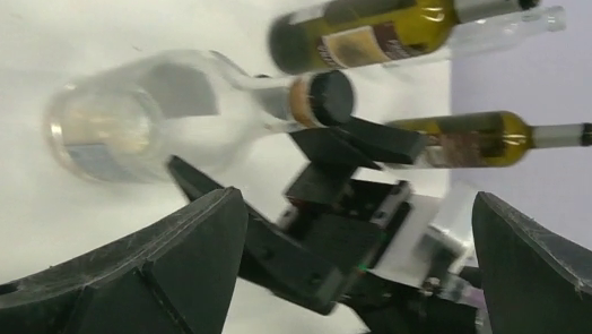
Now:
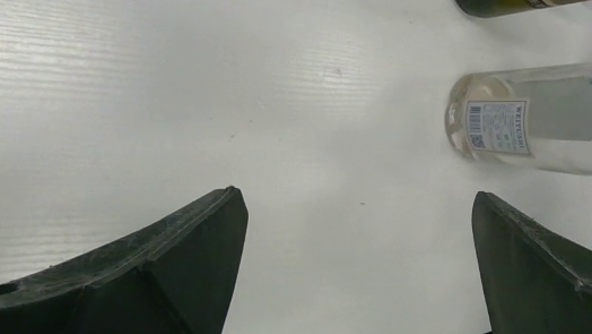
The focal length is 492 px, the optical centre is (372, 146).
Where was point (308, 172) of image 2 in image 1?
[135, 200]
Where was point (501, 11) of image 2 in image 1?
[308, 70]
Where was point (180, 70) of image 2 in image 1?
[10, 106]
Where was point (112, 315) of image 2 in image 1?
on the gripper
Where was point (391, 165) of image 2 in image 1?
hidden
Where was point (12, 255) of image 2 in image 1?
out of view
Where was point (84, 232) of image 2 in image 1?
out of view
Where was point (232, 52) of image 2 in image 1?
[63, 92]
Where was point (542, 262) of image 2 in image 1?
on the gripper
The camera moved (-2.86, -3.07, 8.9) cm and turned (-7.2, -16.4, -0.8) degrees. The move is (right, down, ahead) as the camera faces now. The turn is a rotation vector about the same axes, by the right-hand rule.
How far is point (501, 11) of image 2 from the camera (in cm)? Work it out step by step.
Match in image 1: (308, 70)
Lens distortion: small
Corrected for the turn = (308, 70) rotated by (7.2, 16.4, 0.8) degrees = (452, 4)
Shift in x = 452 − 501 = -49 px
Pixels from centre = 452 − 372 = 80 px
Depth = (focal length × move right − pixels from centre × move ahead) / shift = (492 × (-2.86) − 80 × 8.9) / (-49) = (-1407.12 − 712) / (-49) = -2119.12 / (-49) = 43.2 cm
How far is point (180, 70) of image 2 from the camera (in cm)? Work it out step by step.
Match in image 1: (10, 106)
Lens distortion: small
Corrected for the turn = (10, 106) rotated by (7.2, 16.4, 0.8) degrees = (190, 49)
Shift in y = 49 − 70 = -21 px
Pixels from centre = 49 − 146 = -97 px
Depth = (focal length × move down − pixels from centre × move ahead) / shift = (492 × (-3.07) − (-97) × 8.9) / (-21) = (-1510.44 − (-863.3)) / (-21) = -647.14 / (-21) = 30.8 cm
